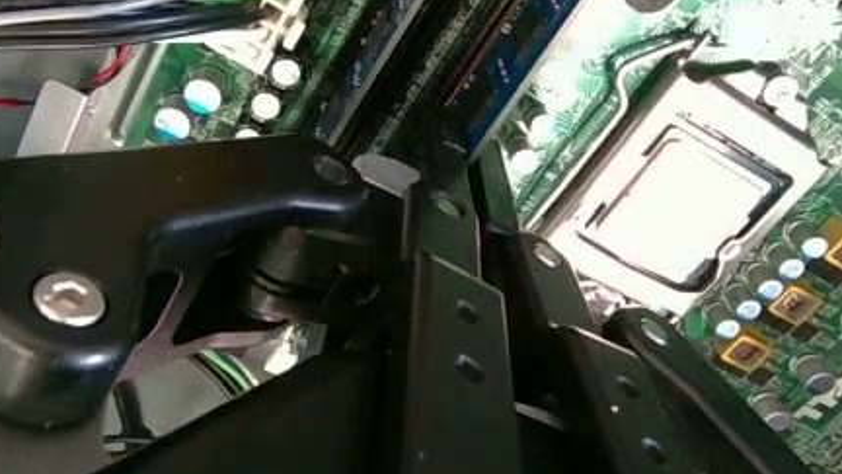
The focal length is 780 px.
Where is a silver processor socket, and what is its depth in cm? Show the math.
Position in the image: (696, 174)
Opposite edges: (596, 282), (760, 101)
Span in the image = √((760 - 596)² + (282 - 101)²) = 244 px
Actual span ≈ 5.5 cm
Depth = focal length × actual span / span in the image = 780 × 5.5 / 244 = 17.6 cm
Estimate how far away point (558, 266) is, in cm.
12.9
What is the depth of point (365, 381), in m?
0.087
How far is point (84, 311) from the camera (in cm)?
7.3
